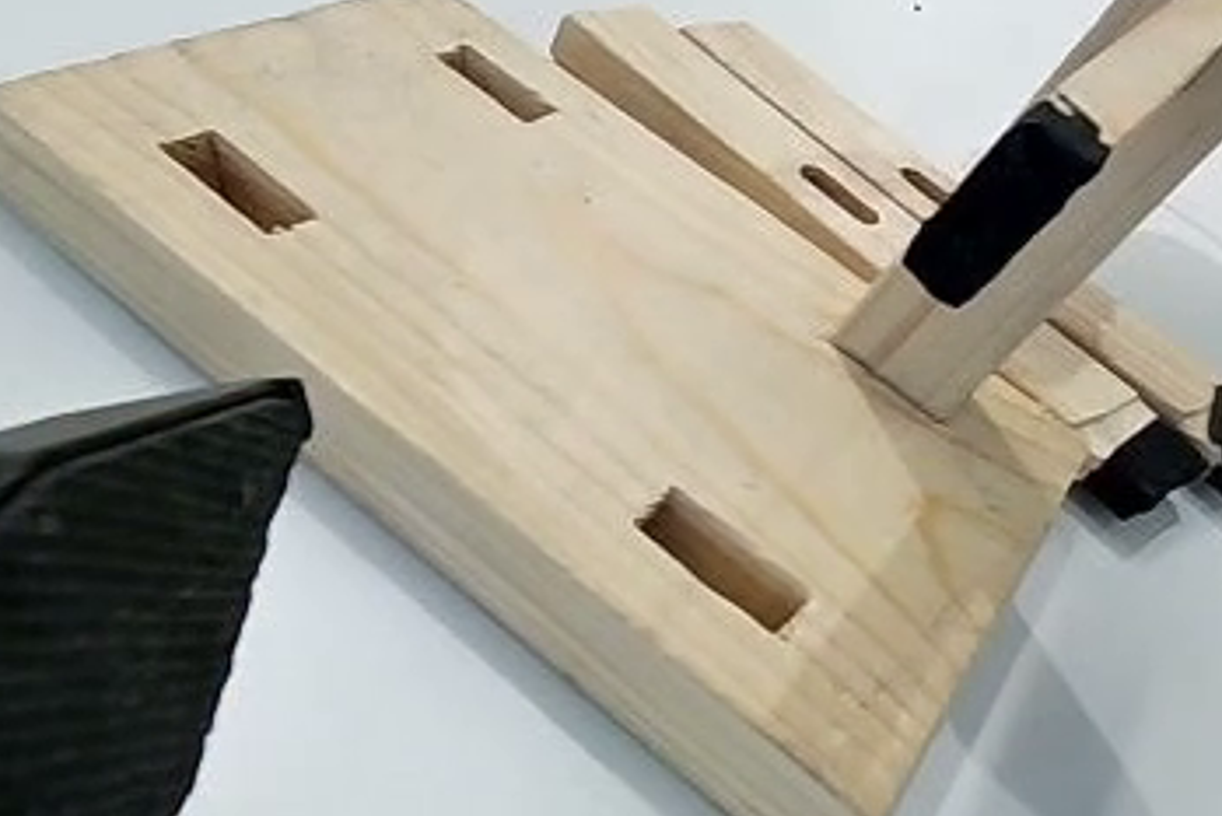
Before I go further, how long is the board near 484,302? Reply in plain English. 23.2 cm, roughly.
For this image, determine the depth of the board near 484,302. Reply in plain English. About 23.3 cm.
